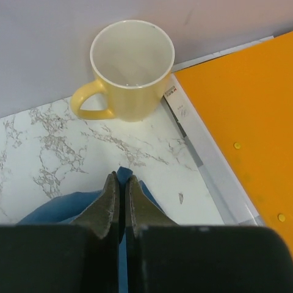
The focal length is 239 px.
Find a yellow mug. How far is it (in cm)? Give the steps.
Pixel: (131, 61)
Endpoints: (108, 119), (145, 21)
Apparent size = √((145 − 108)² + (119 − 21)²) = 105 px
True size ≈ 11.4 cm
Distance from the camera = focal length × true size ÷ apparent size = 239 × 11.4 ÷ 105 = 25.9 cm
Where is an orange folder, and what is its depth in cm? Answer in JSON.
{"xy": [262, 122], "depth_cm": 28.2}
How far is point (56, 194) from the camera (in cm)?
28.8
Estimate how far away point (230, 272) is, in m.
0.030
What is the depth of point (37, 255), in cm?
3.1
